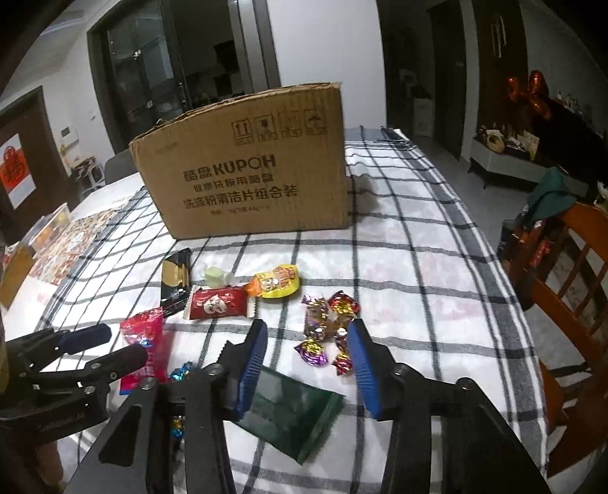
[request] Please report the distance between the lens and the spot at (445, 200).
[reply] 27.5 cm
[request] distance from camera to the spot at (470, 197)?
[reply] 157.0 cm
[request] Is the spot at (391, 378) or the spot at (403, 77) the nearer one?
[reply] The spot at (391, 378)
[request] How far does the spot at (252, 136) lie from the point of view of this shot?
[reply] 18.2 cm
[request] Next: the spot at (187, 148) or the spot at (119, 282), which is closer to the camera?
[reply] The spot at (187, 148)
[request] Could you work out the distance between the spot at (403, 77) and the spot at (470, 197)?
[reply] 230.1 cm
